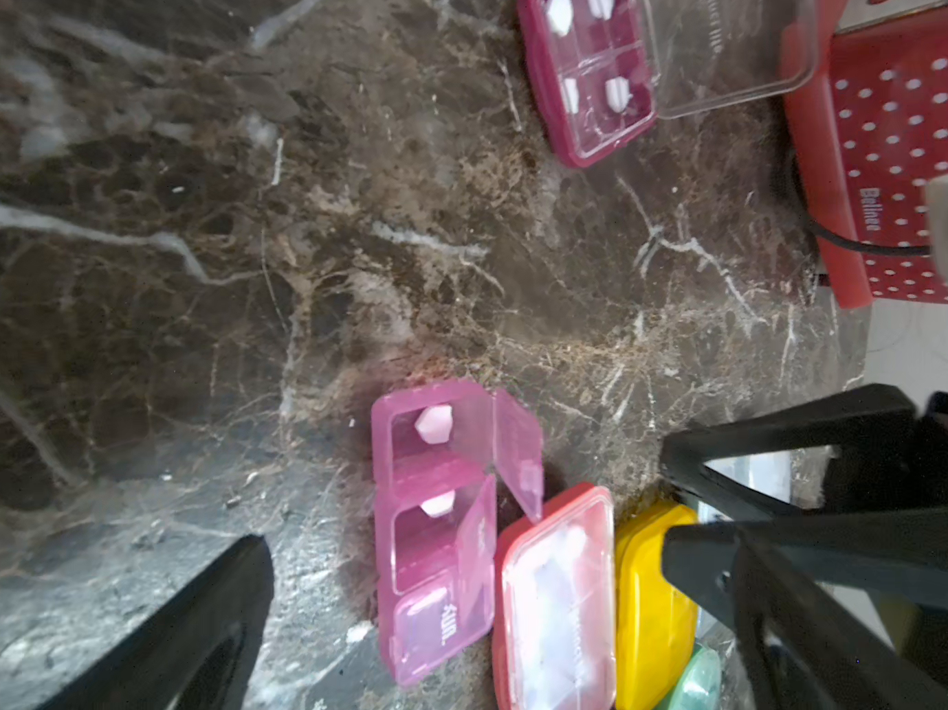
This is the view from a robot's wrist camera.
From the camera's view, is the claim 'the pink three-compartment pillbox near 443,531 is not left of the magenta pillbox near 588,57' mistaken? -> yes
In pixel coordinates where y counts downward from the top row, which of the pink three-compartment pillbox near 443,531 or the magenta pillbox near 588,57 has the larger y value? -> the pink three-compartment pillbox
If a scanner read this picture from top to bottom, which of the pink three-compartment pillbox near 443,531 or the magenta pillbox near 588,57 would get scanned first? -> the magenta pillbox
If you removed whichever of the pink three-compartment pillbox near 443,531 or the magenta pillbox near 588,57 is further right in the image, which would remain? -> the pink three-compartment pillbox
